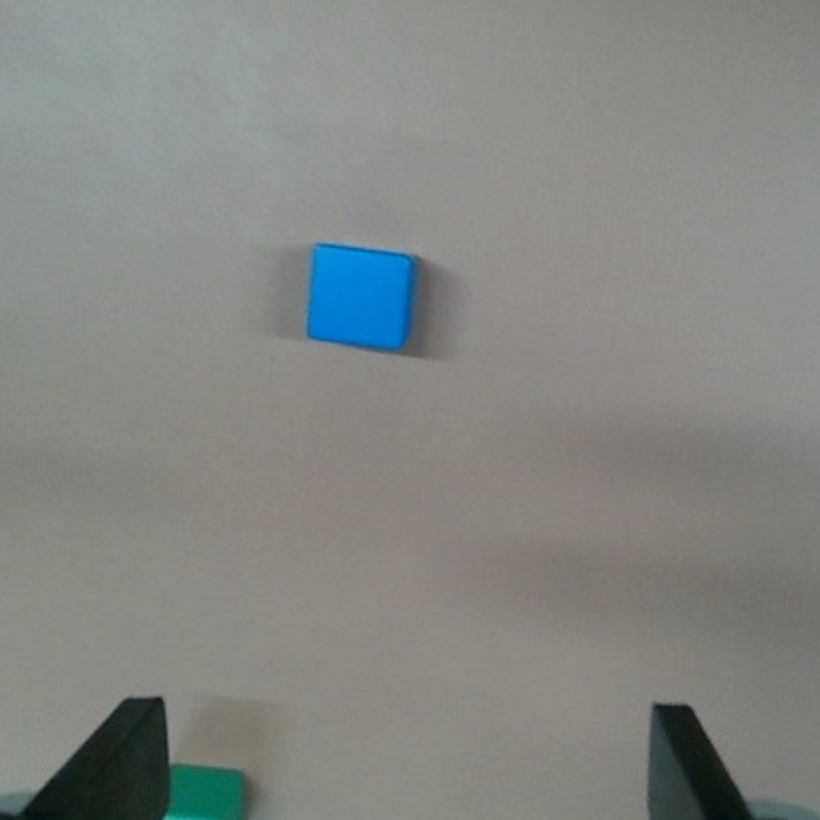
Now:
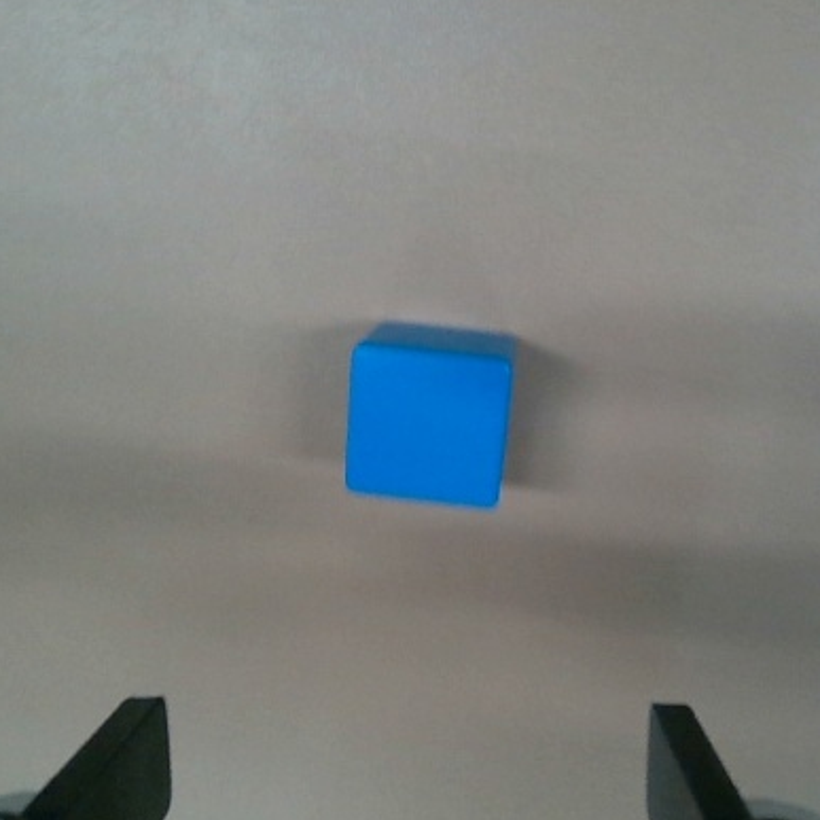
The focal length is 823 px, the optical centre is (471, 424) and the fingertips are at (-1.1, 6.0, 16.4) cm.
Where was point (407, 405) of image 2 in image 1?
[347, 281]
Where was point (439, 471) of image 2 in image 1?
[366, 324]
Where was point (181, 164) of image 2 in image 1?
[201, 138]
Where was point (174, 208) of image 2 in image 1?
[194, 166]
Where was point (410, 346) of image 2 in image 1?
[349, 248]
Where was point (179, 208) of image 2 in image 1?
[197, 166]
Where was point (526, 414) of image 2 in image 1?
[428, 308]
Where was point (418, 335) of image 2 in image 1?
[354, 248]
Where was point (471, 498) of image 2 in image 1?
[385, 343]
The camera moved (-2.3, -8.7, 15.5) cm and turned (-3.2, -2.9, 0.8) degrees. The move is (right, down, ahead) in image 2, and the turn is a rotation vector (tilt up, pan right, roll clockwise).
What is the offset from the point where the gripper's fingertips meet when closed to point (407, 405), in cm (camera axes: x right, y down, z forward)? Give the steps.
Match in image 1: (347, 281)
Lens distortion: small
With the camera's turn undone = (347, 281) rotated by (3.2, 2.9, -0.8) degrees = (386, 236)
Disparity in y = 236 - 405 = -169 px
Pixels from centre = 236 - 424 = -188 px
Depth = (focal length × move down - pixels from centre × move ahead) / disparity = (823 × (-8.7) - (-188) × 15.5) / (-169) = (-7160.1 - (-2914)) / (-169) = -4246.1 / (-169) = 25.1 cm
Right of the camera = (x - centre x) × depth / focal length = (407 - 471) × 25.1 / 823 = -2.0 cm
Down from the camera = (y - centre y) × depth / focal length = (405 - 424) × 25.1 / 823 = -0.6 cm
From the fingertips = (right, down, depth) - fingertips = (-2.0, -0.6, 25.1) - (-1.1, 6.0, 16.4) = (-0.9, -6.6, 8.7) cm
Between the fingers? no
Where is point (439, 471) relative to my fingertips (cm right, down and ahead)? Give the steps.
Match in image 1: (366, 324)
Lens distortion: small
With the camera's turn undone = (366, 324) rotated by (3.2, 2.9, -0.8) degrees = (406, 279)
Disparity in y = 279 - 471 = -192 px
Pixels from centre = 279 - 424 = -145 px
Depth = (focal length × move down - pixels from centre × move ahead) / disparity = (823 × (-8.7) - (-145) × 15.5) / (-192) = (-7160.1 - (-2247.5)) / (-192) = -4912.6 / (-192) = 25.6 cm
Right of the camera = (x - centre x) × depth / focal length = (439 - 471) × 25.6 / 823 = -1.0 cm
Down from the camera = (y - centre y) × depth / focal length = (471 - 424) × 25.6 / 823 = 1.5 cm
From the fingertips = (right, down, depth) - fingertips = (-1.0, 1.5, 25.6) - (-1.1, 6.0, 16.4) = (0.1, -4.5, 9.2) cm
Between the fingers? no
